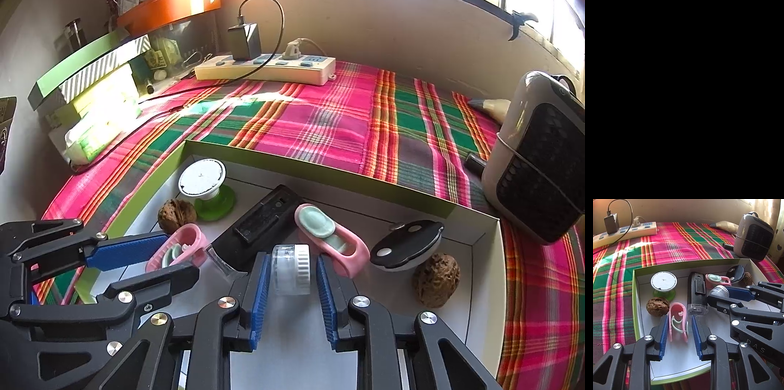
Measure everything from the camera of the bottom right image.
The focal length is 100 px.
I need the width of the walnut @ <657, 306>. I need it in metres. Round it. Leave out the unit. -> 0.03
